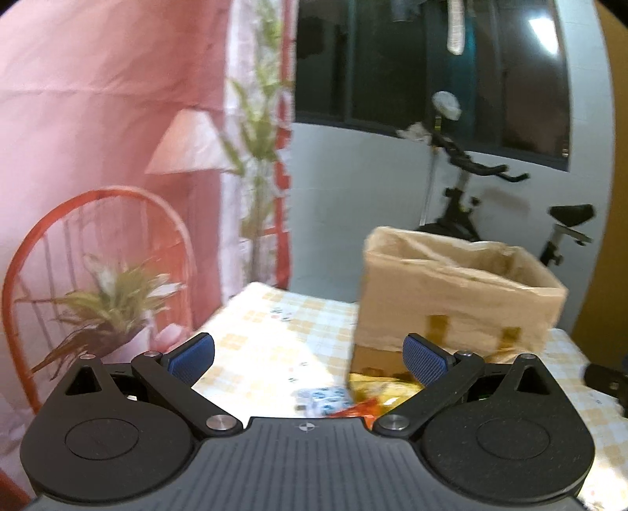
[request] Please give distance of point [253, 374] from point [446, 405]. (in inches) Round it. Reply in plain English.
[reply] Point [253, 374] and point [446, 405] sit about 17 inches from each other.
[request] How far is the plant at [110, 306] from where the picture was taken? (in inches) Round it. Reply in plain English.
[reply] The depth of the plant at [110, 306] is 15 inches.
